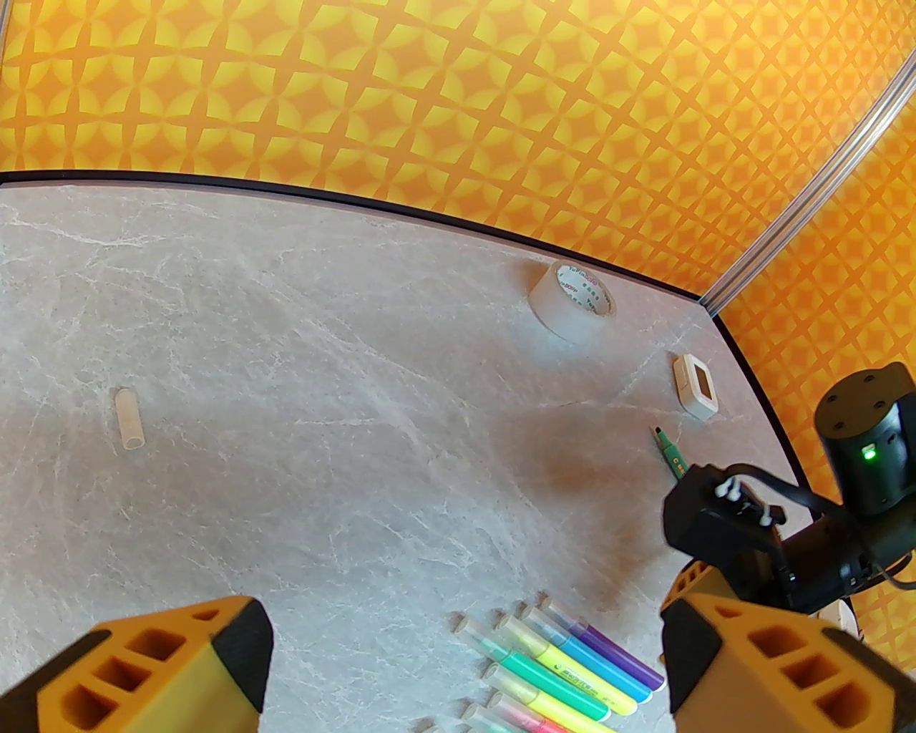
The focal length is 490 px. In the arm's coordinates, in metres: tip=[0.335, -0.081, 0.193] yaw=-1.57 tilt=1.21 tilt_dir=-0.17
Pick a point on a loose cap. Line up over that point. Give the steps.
Loose cap: at (128, 418)
Where the gripper would land: (294, 666)
Offset right in the image: about -0.131 m
Offset up in the image: about 0.127 m
Image right, in the arm's axes = (cos(yaw), sin(yaw)) = (cos(-1.57), sin(-1.57)) = (0.001, -1.000)
Image up, in the arm's axes = (-sin(yaw), cos(yaw)) = (1.000, 0.001)
Move = offset right * image right + offset up * image up = -0.131 * (0.001, -1.000) + 0.127 * (1.000, 0.001) = (0.127, 0.131) m
Target = tip + move = (0.335, -0.081) + (0.127, 0.131) = (0.462, 0.050) m
Length of the move = sqrt(0.127^2 + 0.131^2) = 0.182 m
Lined up before the move (within 0.02 m)? 0.182 >= 0.02, so no
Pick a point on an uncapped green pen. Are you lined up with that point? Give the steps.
Uncapped green pen: at (668, 450)
Where the gripper would land: (294, 666)
Offset right in the image: about 0.348 m
Offset up in the image: about 0.219 m
Image right, in the arm's axes = (cos(yaw), sin(yaw)) = (cos(-1.57), sin(-1.57)) = (0.001, -1.000)
Image up, in the arm's axes = (-sin(yaw), cos(yaw)) = (1.000, 0.001)
Move = offset right * image right + offset up * image up = 0.348 * (0.001, -1.000) + 0.219 * (1.000, 0.001) = (0.219, -0.348) m
Target = tip + move = (0.335, -0.081) + (0.219, -0.348) = (0.554, -0.429) m
Length of the move = sqrt(0.219^2 + (-0.348)^2) = 0.411 m
Lined up (within 0.02 m)? 0.411 >= 0.02, so no
